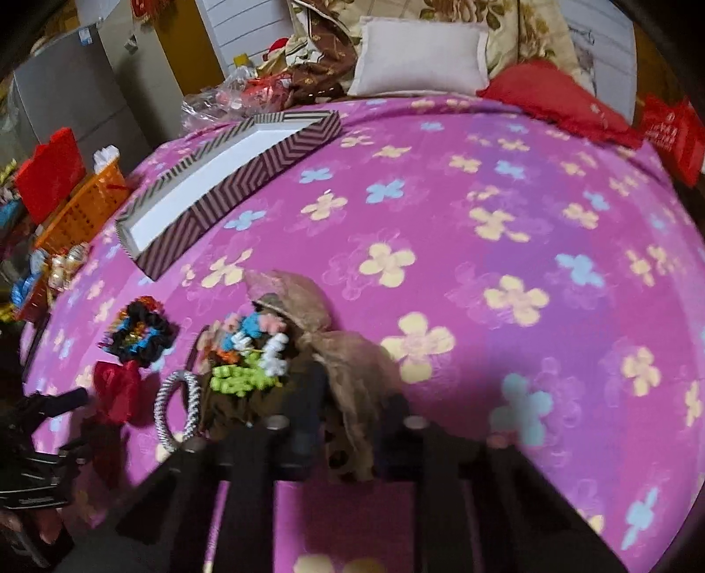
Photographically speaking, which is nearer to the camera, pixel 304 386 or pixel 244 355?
pixel 304 386

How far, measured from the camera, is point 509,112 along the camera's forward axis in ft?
1.108

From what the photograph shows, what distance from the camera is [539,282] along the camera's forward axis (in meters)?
0.144

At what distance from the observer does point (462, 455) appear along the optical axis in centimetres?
6.5

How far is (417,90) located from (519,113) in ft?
1.072

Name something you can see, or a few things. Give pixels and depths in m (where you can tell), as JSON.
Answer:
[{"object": "flower hair ties", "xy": [250, 347]}, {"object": "tan gauze bow", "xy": [347, 357], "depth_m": 0.113}]

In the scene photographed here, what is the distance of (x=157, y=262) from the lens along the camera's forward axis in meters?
0.228

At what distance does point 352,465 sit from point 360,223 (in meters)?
0.174

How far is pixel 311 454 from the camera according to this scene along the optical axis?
6.8 cm

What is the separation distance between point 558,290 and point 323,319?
6.15 inches

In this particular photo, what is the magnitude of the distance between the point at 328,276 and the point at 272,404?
0.097 meters

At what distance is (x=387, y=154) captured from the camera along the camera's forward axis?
10.97 inches

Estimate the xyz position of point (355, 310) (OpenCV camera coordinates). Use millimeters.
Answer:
(9, 6, 164)

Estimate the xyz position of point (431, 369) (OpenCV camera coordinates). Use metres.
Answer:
(0.048, 0.035, 0.133)

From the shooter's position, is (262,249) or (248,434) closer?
(248,434)

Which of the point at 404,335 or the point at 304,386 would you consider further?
the point at 404,335

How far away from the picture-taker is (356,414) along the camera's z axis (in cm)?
10.1

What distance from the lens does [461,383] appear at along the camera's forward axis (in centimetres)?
12.4
